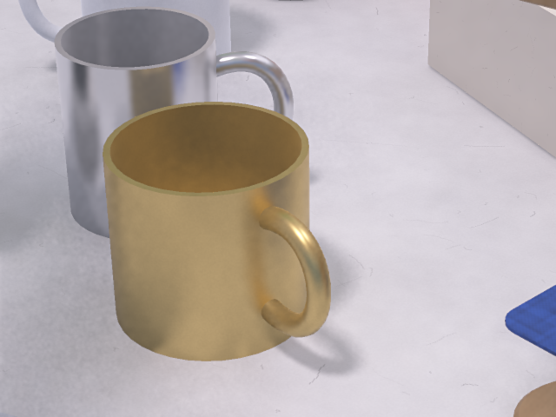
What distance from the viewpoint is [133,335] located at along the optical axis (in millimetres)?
632

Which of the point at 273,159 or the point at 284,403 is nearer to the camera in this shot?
the point at 284,403

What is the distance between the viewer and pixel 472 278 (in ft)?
2.21

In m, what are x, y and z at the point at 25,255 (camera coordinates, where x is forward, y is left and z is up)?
(0.696, 0.118, -0.022)

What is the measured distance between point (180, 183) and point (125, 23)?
0.10 meters

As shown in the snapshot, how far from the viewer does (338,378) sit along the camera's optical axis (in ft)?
2.00

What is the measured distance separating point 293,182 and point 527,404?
0.419ft

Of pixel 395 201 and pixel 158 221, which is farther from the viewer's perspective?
pixel 395 201

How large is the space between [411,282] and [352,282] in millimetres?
27

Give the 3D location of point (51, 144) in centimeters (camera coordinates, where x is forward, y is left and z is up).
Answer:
(79.5, 12.1, 3.4)

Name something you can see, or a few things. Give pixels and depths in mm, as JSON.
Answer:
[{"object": "mug", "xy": [213, 243], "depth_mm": 592}]

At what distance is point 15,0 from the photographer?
978 millimetres

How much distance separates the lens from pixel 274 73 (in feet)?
2.31

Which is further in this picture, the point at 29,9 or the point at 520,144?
the point at 29,9

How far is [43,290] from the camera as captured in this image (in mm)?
670

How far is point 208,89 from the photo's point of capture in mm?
691

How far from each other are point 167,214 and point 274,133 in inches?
3.17

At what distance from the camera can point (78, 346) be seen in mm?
631
